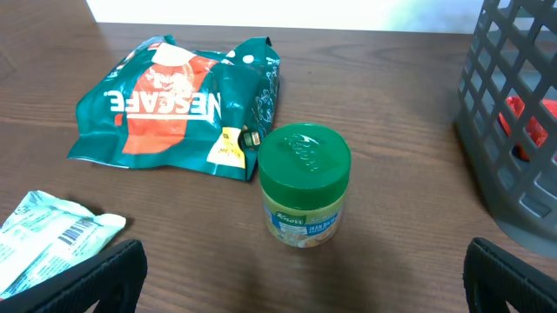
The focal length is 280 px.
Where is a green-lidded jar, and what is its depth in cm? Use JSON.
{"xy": [305, 150], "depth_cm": 20.0}
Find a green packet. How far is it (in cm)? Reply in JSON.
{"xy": [177, 111], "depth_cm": 29.1}
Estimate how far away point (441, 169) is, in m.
0.292
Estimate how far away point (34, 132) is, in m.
0.359
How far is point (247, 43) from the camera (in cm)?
36.4
